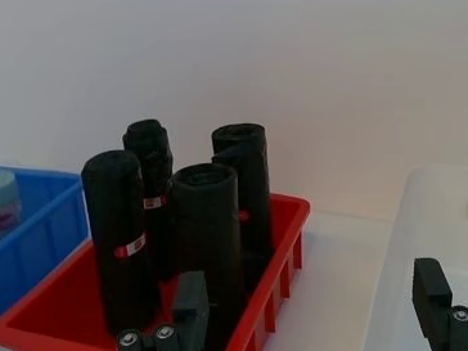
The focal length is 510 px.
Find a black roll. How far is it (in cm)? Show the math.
Location: (127, 286)
Endpoints: (94, 246), (144, 238)
Apparent span = √((144 - 94)² + (246 - 238)²) = 51 px
Real span ≈ 3.9 cm
Depth = focal length × real span / apparent span = 510 × 3.9 / 51 = 39.0 cm
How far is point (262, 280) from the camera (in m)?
0.400
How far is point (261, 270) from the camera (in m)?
0.465
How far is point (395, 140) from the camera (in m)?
0.561
